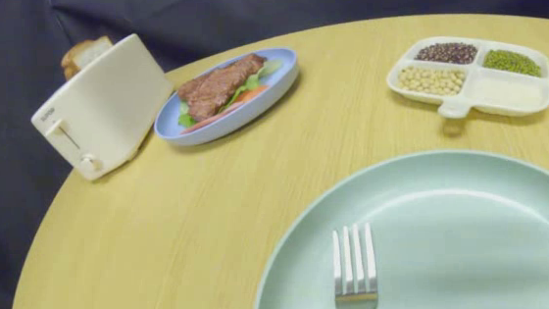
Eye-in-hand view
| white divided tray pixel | (504,95) |
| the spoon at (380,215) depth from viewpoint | Not found |
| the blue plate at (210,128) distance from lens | 0.32 m |
